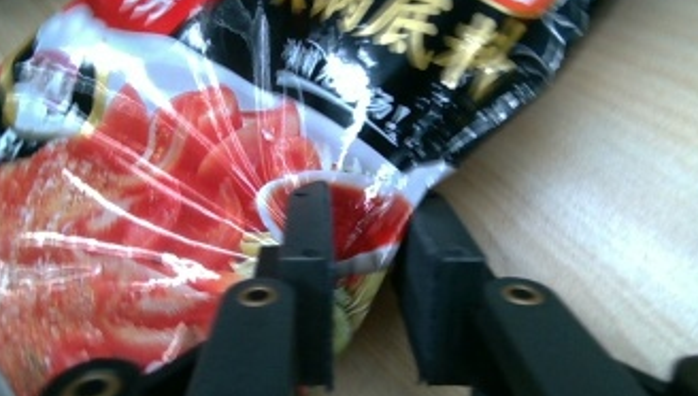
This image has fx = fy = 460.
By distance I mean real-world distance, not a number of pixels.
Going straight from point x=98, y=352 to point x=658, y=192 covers one hundred thirty-six millimetres.
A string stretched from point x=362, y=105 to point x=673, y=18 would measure one hundred nine millimetres.
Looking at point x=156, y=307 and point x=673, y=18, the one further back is point x=673, y=18.
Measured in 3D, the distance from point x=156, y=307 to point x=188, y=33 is sixty-three millimetres.
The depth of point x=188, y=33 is one hundred six millimetres.
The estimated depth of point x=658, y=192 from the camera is one hundred twenty millimetres.
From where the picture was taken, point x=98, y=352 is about ninety millimetres away.
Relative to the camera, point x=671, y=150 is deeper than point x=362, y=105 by thirty-three millimetres.
